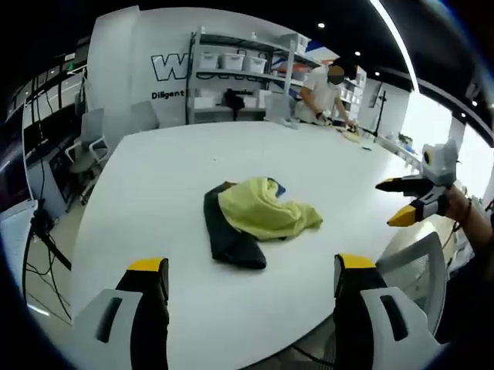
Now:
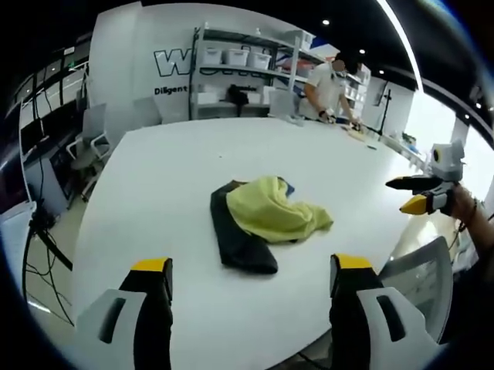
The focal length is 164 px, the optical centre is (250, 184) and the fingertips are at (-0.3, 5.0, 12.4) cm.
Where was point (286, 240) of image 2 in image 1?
[275, 237]
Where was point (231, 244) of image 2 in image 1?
[222, 242]
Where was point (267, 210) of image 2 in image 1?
[256, 208]
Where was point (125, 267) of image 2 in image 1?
[122, 267]
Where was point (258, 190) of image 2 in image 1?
[248, 190]
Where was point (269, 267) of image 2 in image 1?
[259, 262]
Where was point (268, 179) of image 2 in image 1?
[258, 180]
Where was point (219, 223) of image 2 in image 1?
[211, 222]
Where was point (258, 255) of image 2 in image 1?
[248, 251]
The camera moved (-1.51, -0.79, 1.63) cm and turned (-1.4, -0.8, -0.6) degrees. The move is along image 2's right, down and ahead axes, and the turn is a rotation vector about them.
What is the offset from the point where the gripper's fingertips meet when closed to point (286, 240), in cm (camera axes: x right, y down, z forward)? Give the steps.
In image 1: (275, 237)
Lens distortion: small
With the camera's turn undone = (275, 237) rotated by (1.4, 0.8, 0.6) degrees = (277, 233)
Parallax in x = 277 - 286 = -9 px, too small to triangulate
Estimated depth: about 30.9 cm
Right of the camera: about 7.2 cm
Down from the camera: about 11.1 cm
Offset = (right, down, depth) - fingertips = (7.2, 11.1, 30.9) - (-0.3, 5.0, 12.4) = (7.5, 6.1, 18.5) cm
Would closing now pinch that exact spot? no
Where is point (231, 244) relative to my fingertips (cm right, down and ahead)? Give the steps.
In image 1: (222, 242)
Lens distortion: small
With the camera's turn undone = (222, 242) rotated by (1.4, 0.8, 0.6) degrees = (224, 237)
Parallax in x = 224 - 231 = -7 px, too small to triangulate
Estimated depth: about 27.1 cm
Right of the camera: about -3.4 cm
Down from the camera: about 10.5 cm
Offset = (right, down, depth) - fingertips = (-3.4, 10.5, 27.1) - (-0.3, 5.0, 12.4) = (-3.1, 5.5, 14.7) cm
Would closing now pinch that exact spot? no
